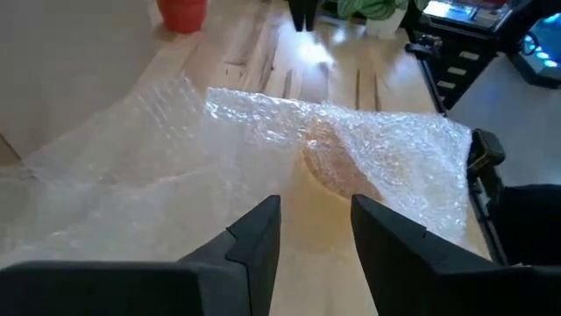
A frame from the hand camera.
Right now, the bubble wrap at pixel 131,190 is 23.8 cm from the gripper tips.
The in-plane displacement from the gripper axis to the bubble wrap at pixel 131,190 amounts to 16.2 cm to the left and 6.9 cm down.
